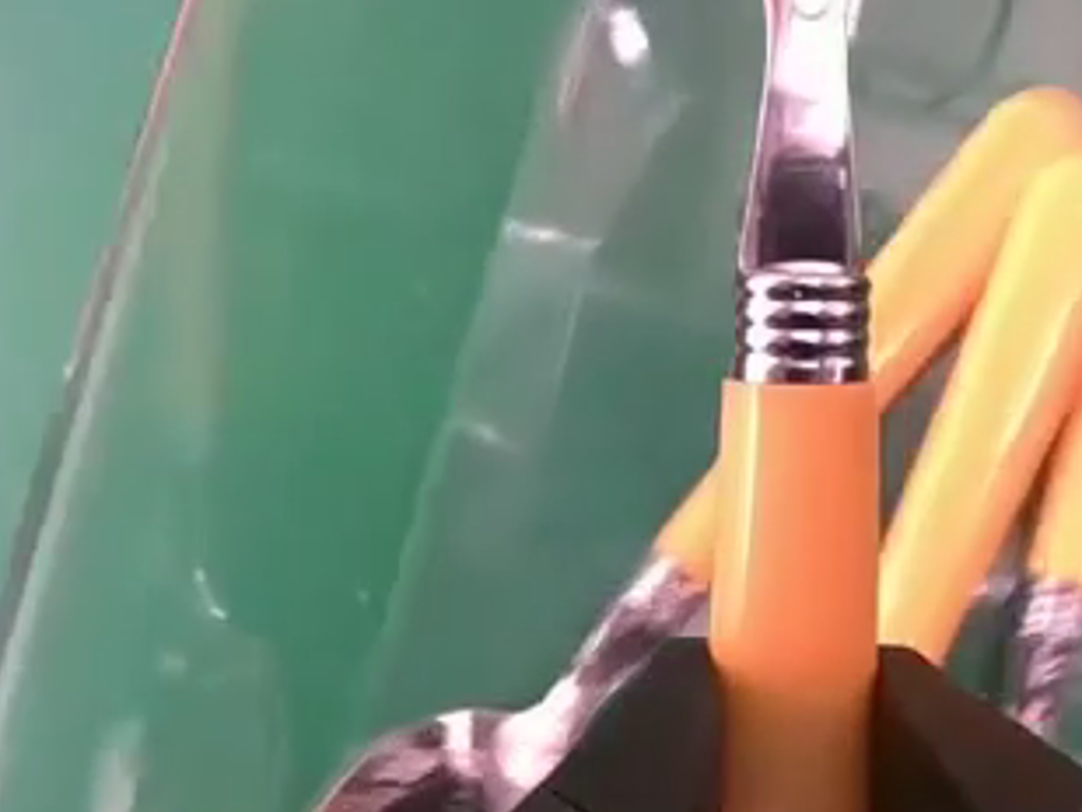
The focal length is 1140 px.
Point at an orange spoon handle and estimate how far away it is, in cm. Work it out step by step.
Position in the image: (1066, 271)
Edges: (951, 380), (1058, 424)
Apparent span = sqrt((1058 - 951)^2 + (424 - 380)^2) = 116 px
Actual span ≈ 1.8 cm
Distance = focal length * actual span / apparent span = 1140 * 1.8 / 116 = 17.7 cm
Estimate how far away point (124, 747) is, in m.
0.201
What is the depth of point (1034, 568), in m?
0.179
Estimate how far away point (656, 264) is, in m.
0.194
